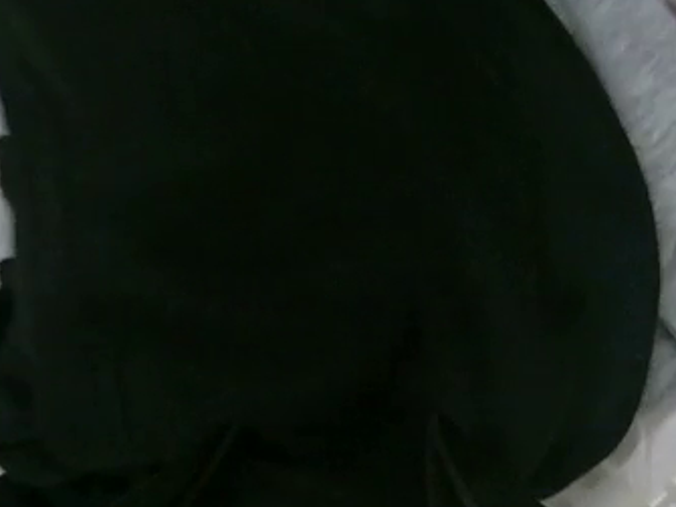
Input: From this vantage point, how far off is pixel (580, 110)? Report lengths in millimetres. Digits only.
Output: 180
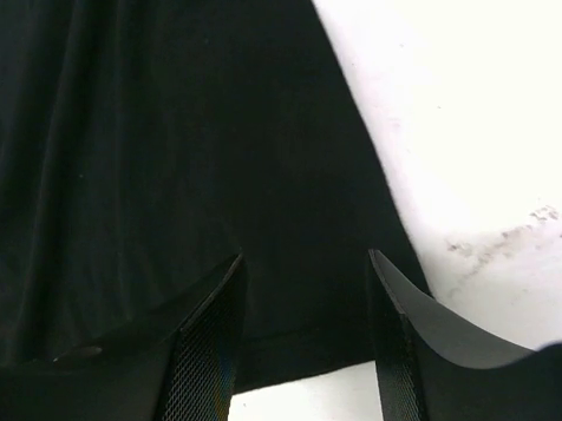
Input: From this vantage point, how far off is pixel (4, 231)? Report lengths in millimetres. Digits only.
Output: 331
